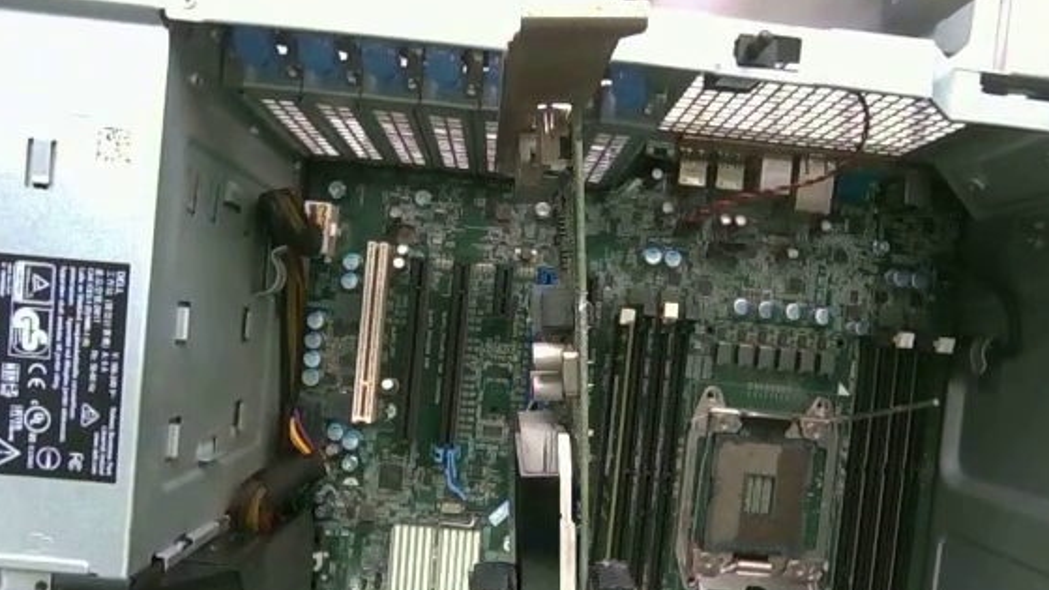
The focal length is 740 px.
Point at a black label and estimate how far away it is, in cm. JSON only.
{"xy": [34, 375], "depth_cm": 21.2}
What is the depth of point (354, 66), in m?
0.245
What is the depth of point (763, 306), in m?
0.362
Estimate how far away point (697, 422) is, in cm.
36.4
